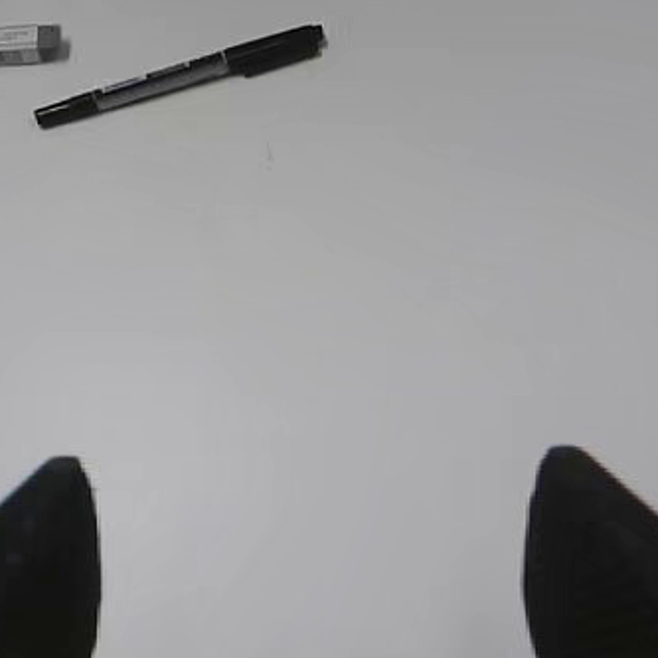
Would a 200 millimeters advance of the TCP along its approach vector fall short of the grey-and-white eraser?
Yes.
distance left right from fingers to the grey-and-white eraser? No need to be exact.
Left: 133 millimeters.
